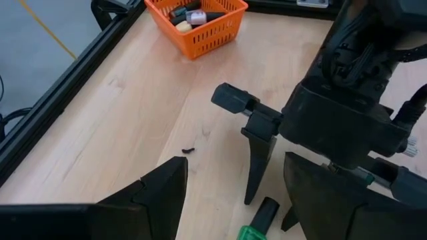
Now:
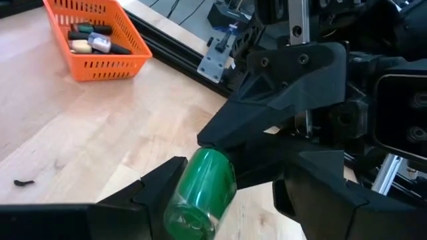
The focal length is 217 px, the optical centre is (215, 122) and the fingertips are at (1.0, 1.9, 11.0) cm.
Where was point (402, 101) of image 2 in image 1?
out of view
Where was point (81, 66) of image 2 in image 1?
[191, 43]
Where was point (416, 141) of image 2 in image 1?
out of view
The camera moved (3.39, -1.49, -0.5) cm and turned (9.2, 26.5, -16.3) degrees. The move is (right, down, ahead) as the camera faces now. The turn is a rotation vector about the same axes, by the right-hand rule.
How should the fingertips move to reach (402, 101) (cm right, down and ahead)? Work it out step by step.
Same point in image 1: out of view, so can't triangulate
Depth by eye ≈ 11.2 cm
Right of the camera = (x - centre x) × depth / focal length = (402 - 215) × 11.2 / 217 = 9.7 cm
Down from the camera = (y - centre y) × depth / focal length = (101 - 122) × 11.2 / 217 = -1.1 cm
Offset = (right, down, depth) - fingertips = (9.7, -1.1, 11.2) - (1.0, 1.9, 11.0) = (8.7, -3.0, 0.2) cm
Between the fingers? no
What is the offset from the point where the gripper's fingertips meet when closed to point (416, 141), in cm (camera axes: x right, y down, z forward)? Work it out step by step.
Same point in image 1: out of view, so can't triangulate
Depth by eye ≈ 11.2 cm
Right of the camera = (x - centre x) × depth / focal length = (416 - 215) × 11.2 / 217 = 10.4 cm
Down from the camera = (y - centre y) × depth / focal length = (141 - 122) × 11.2 / 217 = 1.0 cm
Offset = (right, down, depth) - fingertips = (10.4, 1.0, 11.2) - (1.0, 1.9, 11.0) = (9.4, -0.9, 0.2) cm
Between the fingers? no
